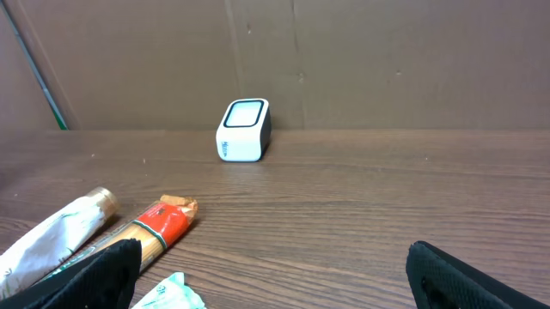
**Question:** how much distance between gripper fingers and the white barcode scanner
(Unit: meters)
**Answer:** Approx. 0.434 m

